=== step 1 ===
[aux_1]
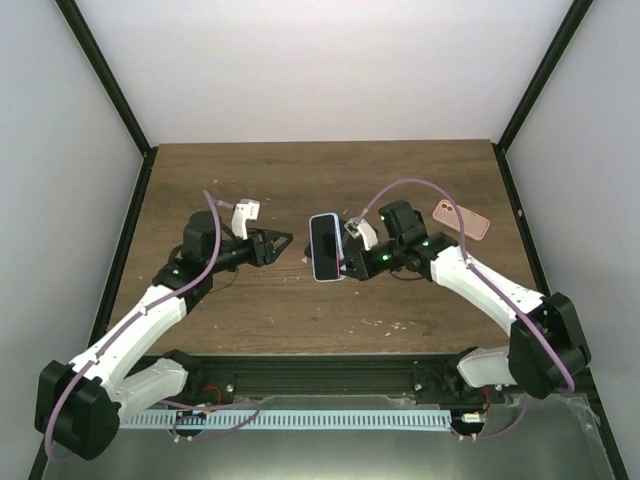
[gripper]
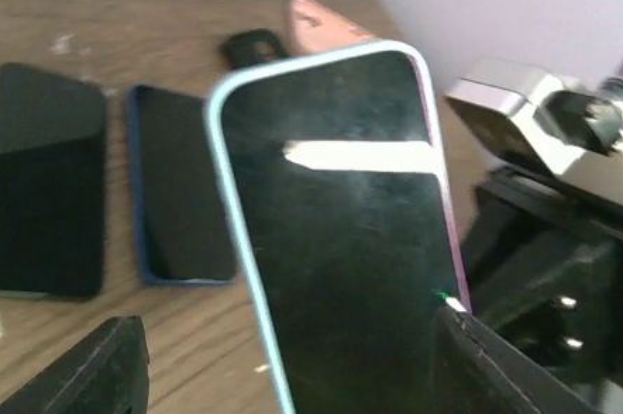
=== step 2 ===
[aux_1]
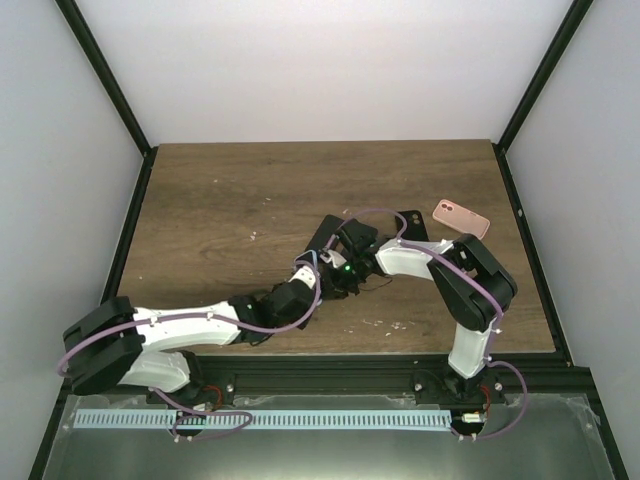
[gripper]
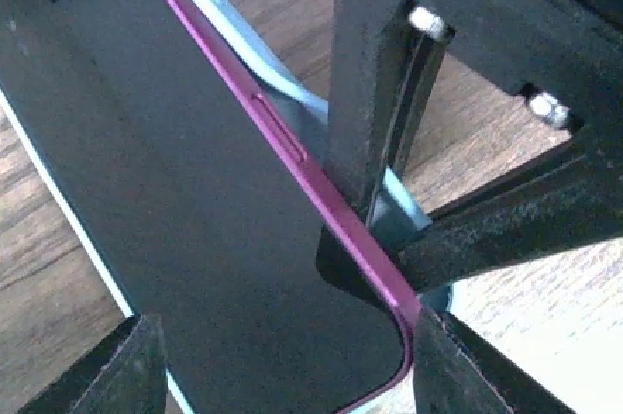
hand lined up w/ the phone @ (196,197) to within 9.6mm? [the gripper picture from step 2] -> no
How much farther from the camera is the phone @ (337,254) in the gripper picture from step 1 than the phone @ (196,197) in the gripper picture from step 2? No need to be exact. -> 52mm
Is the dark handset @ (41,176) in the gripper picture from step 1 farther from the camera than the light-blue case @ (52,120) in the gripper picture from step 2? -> yes
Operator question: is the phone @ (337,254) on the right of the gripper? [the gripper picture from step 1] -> yes
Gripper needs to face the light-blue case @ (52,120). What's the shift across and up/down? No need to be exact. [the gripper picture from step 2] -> 65mm left and 14mm up
